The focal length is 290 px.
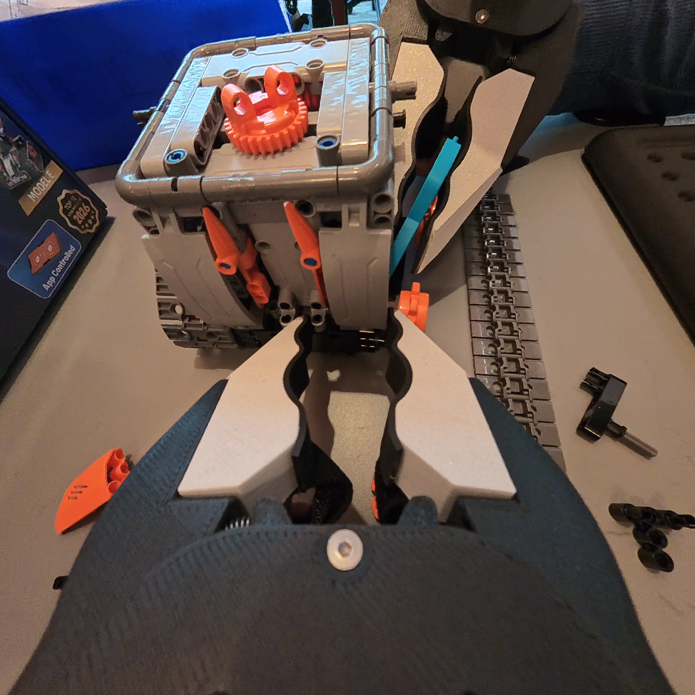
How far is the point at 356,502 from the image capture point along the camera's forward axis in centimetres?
14.5

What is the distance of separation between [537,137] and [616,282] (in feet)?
0.549

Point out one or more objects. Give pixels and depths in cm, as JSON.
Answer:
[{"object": "orange wheel", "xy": [413, 306], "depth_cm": 14.9}, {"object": "orange gear", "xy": [265, 124], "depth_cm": 9.2}, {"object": "grey brick-built tracked model", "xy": [263, 188], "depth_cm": 8.6}, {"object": "orange panel", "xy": [86, 489], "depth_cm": 14.4}, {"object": "grey track strip", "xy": [504, 319], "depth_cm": 17.8}]

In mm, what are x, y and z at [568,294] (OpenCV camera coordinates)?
(144, -35, 190)

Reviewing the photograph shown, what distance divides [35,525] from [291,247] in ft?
0.634

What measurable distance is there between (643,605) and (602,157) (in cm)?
28.9

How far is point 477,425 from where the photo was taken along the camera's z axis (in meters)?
0.077

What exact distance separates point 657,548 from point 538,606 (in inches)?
5.37

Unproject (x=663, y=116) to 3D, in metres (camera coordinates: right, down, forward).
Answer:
(0.277, -0.203, 0.256)

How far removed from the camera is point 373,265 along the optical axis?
10.6 cm

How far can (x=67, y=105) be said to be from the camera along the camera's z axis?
0.803 feet

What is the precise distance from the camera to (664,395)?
6.18 inches

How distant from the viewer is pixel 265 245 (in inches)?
4.50

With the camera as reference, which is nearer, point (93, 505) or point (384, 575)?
point (384, 575)

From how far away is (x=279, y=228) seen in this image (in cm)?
10.5

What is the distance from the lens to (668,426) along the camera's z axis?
15.0 centimetres

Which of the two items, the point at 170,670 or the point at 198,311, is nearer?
the point at 170,670

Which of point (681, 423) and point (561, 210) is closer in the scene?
point (681, 423)
